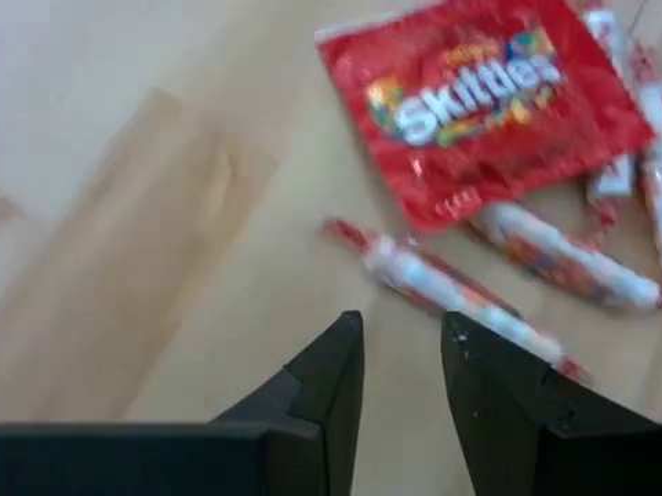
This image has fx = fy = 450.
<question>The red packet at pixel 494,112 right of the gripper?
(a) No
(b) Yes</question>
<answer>(b) Yes</answer>
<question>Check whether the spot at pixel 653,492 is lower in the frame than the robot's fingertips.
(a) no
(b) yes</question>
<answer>(b) yes</answer>
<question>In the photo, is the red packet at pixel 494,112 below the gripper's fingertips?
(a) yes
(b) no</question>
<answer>(b) no</answer>
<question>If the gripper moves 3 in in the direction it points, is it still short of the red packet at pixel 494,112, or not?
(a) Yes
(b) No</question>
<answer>(b) No</answer>
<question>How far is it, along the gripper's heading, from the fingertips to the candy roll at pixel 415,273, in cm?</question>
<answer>2.0 cm.</answer>
